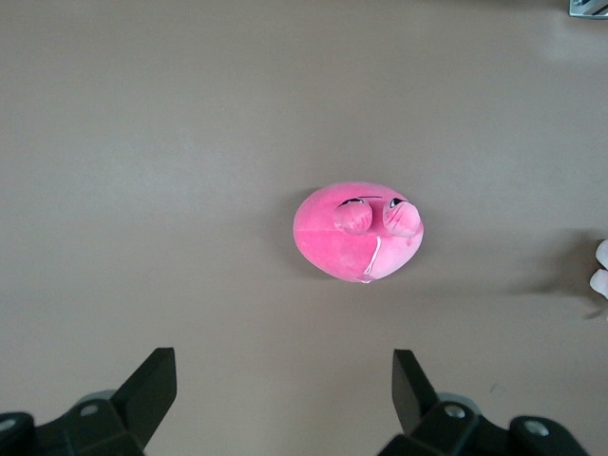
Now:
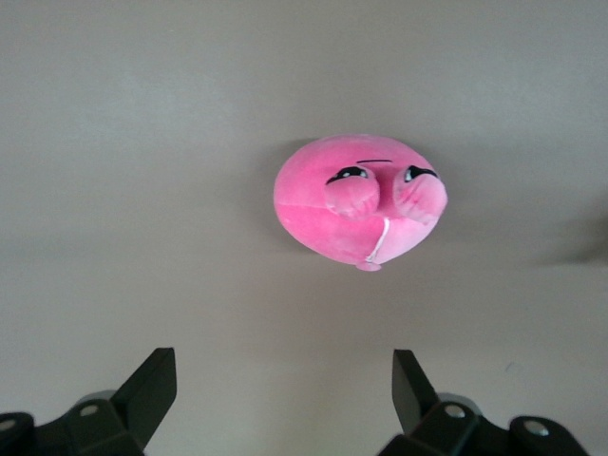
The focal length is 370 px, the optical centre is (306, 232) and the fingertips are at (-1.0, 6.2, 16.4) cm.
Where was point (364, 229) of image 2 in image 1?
[362, 245]
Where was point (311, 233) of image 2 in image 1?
[322, 252]
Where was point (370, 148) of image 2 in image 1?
[366, 188]
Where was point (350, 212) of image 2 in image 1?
[351, 225]
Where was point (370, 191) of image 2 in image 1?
[365, 211]
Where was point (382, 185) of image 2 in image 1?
[374, 212]
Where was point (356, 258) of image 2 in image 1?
[356, 273]
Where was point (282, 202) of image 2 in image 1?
[300, 229]
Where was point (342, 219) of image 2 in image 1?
[346, 236]
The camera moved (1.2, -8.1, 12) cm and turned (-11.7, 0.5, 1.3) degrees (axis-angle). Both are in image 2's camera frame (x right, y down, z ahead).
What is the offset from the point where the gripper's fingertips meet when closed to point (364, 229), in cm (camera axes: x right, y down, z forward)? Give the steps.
Match in image 1: (362, 245)
Lens distortion: small
Corrected for the turn = (362, 245) rotated by (11.7, -0.5, -1.3) degrees = (359, 168)
Shift in y = 168 - 229 = -61 px
Pixels from centre = 168 - 232 = -64 px
Depth = (focal length * move down - pixels from centre * move ahead) / shift = (370 * (-8.1) - (-64) * 12) / (-61) = (-2997 - (-768)) / (-61) = -2229 / (-61) = 36.5 cm
Right of the camera = (x - centre x) * depth / focal length = (364 - 306) * 36.5 / 370 = 5.7 cm
Down from the camera = (y - centre y) * depth / focal length = (229 - 232) * 36.5 / 370 = -0.3 cm
From the fingertips = (right, down, depth) - fingertips = (5.7, -0.3, 36.5) - (-1.0, 6.2, 16.4) = (6.7, -6.5, 20.1) cm
Would closing now pinch that exact spot? no
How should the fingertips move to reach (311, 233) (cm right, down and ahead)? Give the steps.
Match in image 1: (322, 252)
Lens distortion: small
Corrected for the turn = (322, 252) rotated by (11.7, -0.5, -1.3) degrees = (318, 176)
Shift in y = 176 - 233 = -57 px
Pixels from centre = 176 - 232 = -56 px
Depth = (focal length * move down - pixels from centre * move ahead) / shift = (370 * (-8.1) - (-56) * 12) / (-57) = (-2997 - (-672)) / (-57) = -2325 / (-57) = 40.8 cm
Right of the camera = (x - centre x) * depth / focal length = (311 - 306) * 40.8 / 370 = 0.6 cm
Down from the camera = (y - centre y) * depth / focal length = (233 - 232) * 40.8 / 370 = 0.1 cm
From the fingertips = (right, down, depth) - fingertips = (0.6, 0.1, 40.8) - (-1.0, 6.2, 16.4) = (1.6, -6.1, 24.4) cm
Would closing now pinch that exact spot? no
